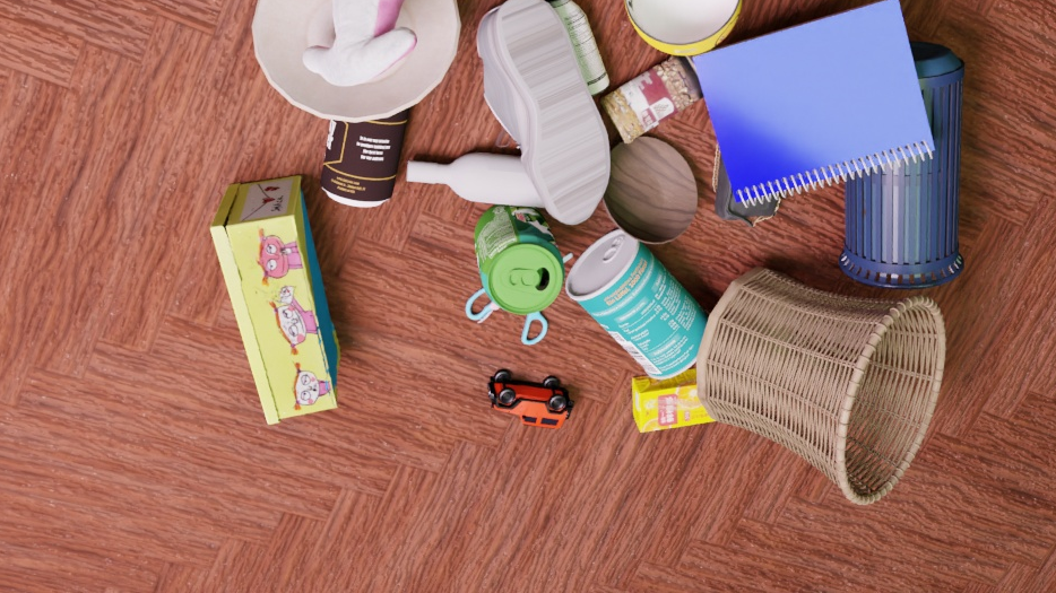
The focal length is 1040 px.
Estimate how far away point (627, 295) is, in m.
1.105
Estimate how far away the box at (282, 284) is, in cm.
104.4
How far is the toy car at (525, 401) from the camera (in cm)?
119.3
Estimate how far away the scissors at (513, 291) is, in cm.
117.0
